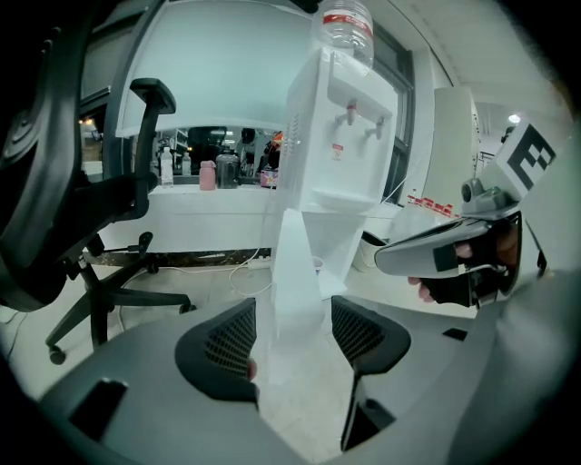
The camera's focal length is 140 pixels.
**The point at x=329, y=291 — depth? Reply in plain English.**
From the viewpoint of this photo, the point at x=329, y=291 is 523 mm away.

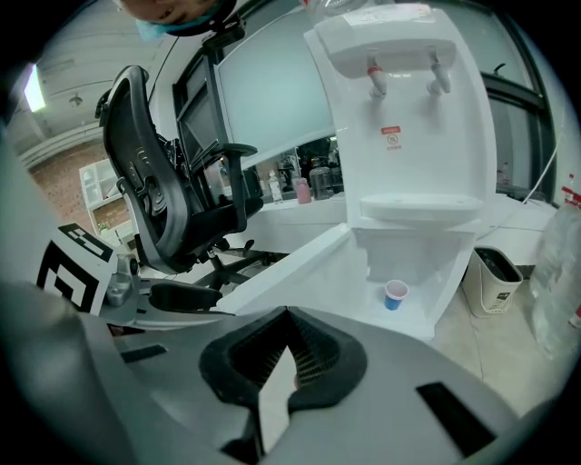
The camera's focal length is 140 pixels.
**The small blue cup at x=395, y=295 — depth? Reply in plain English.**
From the viewpoint of this photo, the small blue cup at x=395, y=295 is 352 mm away.

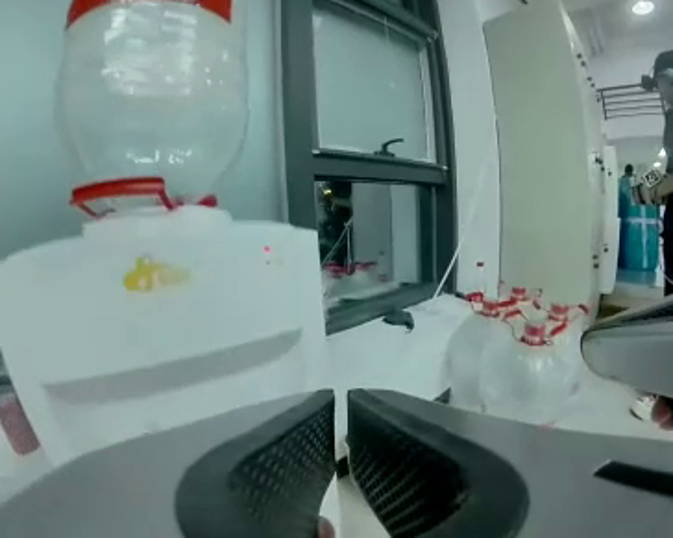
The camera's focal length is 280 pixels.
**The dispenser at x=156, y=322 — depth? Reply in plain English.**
From the viewpoint of this photo, the dispenser at x=156, y=322 is 194 mm away.

